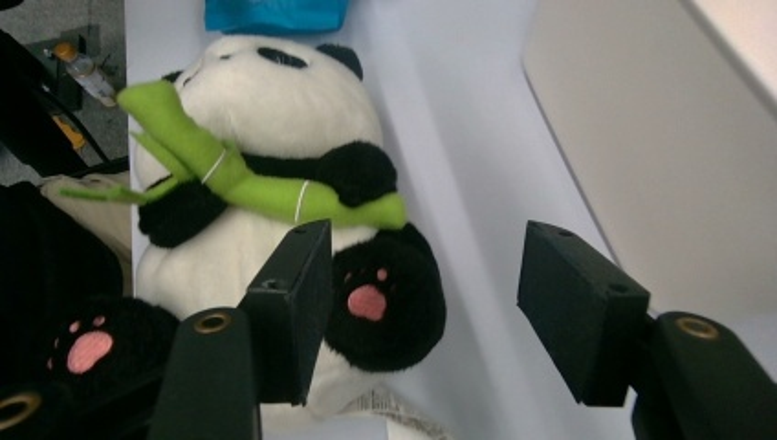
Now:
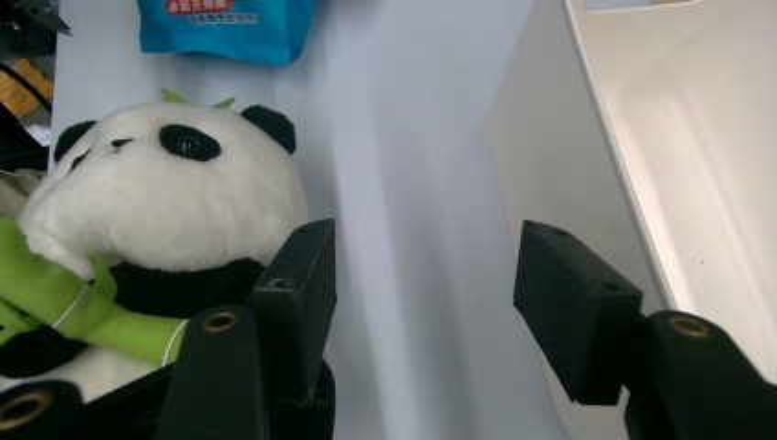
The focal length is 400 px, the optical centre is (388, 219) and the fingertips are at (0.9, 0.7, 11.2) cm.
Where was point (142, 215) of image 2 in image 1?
[258, 101]
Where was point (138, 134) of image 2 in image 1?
[241, 49]
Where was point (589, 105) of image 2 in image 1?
out of view
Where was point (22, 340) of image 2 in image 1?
[180, 191]
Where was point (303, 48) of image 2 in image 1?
[346, 16]
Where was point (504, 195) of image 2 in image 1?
[555, 129]
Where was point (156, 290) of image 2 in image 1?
[274, 168]
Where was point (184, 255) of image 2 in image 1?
[293, 140]
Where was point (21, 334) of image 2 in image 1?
[180, 185]
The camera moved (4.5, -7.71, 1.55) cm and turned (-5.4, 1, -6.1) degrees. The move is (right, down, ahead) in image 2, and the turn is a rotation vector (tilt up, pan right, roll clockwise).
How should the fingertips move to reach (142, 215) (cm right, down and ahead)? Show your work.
Match in image 1: (258, 101)
Lens distortion: small
Without the rotation = (258, 101) rotated by (5.4, -1, 6.1) degrees = (261, 44)
Disparity in y = 44 − 215 = -171 px
Pixels from centre = 44 − 219 = -175 px
Depth = (focal length × move down − pixels from centre × move ahead) ÷ disparity = (400 × (-7.71) − (-175) × 1.55) ÷ (-171) = (-3084 − (-271.25)) ÷ (-171) = -2812.75 ÷ (-171) = 16.4 cm
Right of the camera = (x − centre x) × depth ÷ focal length = (142 − 388) × 16.4 ÷ 400 = -10.1 cm
Down from the camera = (y − centre y) × depth ÷ focal length = (215 − 219) × 16.4 ÷ 400 = -0.2 cm
Offset = (right, down, depth) − fingertips = (-10.1, -0.2, 16.4) − (0.9, 0.7, 11.2) = (-11.0, -0.9, 5.2) cm
If I closed now, would that point be between the fingertips? no
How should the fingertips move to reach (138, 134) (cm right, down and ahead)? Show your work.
Match in image 1: (241, 49)
Lens distortion: small
Without the rotation = (241, 49) rotated by (5.4, -1, 6.1) degrees = (248, -15)
Disparity in y = -15 − 134 = -149 px
Pixels from centre = -15 − 219 = -234 px
Depth = (focal length × move down − pixels from centre × move ahead) ÷ disparity = (400 × (-7.71) − (-234) × 1.55) ÷ (-149) = (-3084 − (-362.7)) ÷ (-149) = -2721.3 ÷ (-149) = 18.3 cm
Right of the camera ≈ -11.6 cm
Down from the camera ≈ -3.9 cm
Offset = (right, down, depth) − fingertips = (-11.6, -3.9, 18.3) − (0.9, 0.7, 11.2) = (-12.5, -4.6, 7.1) cm
If I closed now, would that point be between the fingertips? no
